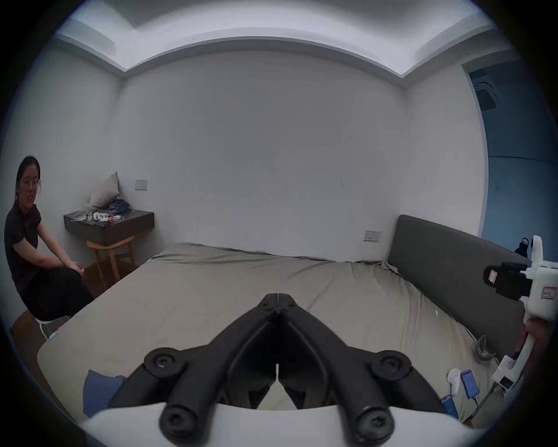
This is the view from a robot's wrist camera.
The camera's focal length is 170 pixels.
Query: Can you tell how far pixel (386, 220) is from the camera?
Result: 129.9 centimeters
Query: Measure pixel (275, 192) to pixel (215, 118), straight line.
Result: 78.0 centimeters
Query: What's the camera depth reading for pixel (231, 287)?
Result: 74.1 centimeters
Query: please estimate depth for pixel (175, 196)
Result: 123.1 centimeters
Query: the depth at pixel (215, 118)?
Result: 107.5 centimeters
